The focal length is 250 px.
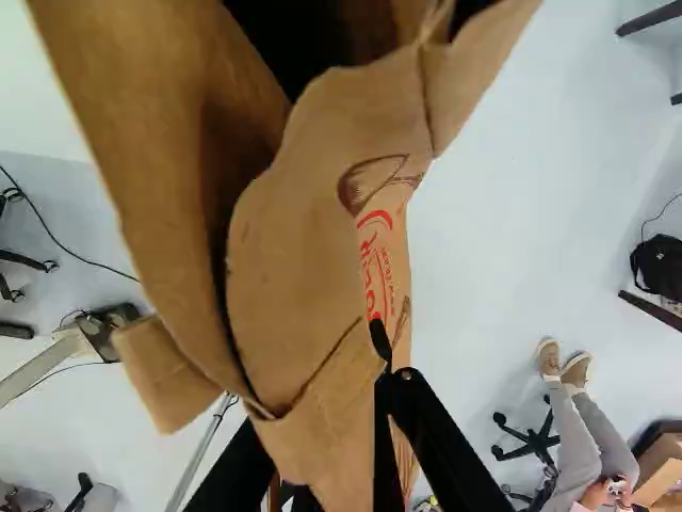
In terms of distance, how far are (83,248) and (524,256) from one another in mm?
2246

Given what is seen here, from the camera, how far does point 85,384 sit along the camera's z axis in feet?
5.266

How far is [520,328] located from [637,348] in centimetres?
79.0

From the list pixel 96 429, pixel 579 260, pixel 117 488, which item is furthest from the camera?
pixel 117 488

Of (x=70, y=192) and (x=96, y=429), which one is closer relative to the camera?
(x=70, y=192)

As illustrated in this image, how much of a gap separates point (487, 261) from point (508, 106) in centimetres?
68.7

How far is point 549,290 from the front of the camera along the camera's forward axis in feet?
4.425

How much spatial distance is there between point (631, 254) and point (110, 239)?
2.649 meters

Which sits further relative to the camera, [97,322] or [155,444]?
[155,444]

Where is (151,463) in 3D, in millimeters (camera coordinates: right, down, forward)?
(-1530, 1518, 1905)

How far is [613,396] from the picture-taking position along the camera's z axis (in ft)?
5.310

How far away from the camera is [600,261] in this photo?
1.283m

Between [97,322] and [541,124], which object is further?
[97,322]

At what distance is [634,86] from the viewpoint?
99.5 cm

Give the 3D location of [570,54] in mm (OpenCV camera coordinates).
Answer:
(863, -828, 963)

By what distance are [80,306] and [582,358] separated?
2.920 m

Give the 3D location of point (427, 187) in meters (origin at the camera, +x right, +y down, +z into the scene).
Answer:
(0.347, -0.357, 1.157)

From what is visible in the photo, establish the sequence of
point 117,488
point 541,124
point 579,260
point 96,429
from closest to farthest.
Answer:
point 541,124
point 579,260
point 96,429
point 117,488

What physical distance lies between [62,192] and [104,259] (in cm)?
35.6

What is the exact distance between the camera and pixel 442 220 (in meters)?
1.214

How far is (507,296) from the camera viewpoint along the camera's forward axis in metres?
1.363

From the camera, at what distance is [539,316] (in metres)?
1.407

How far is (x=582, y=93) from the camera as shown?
1.012 m
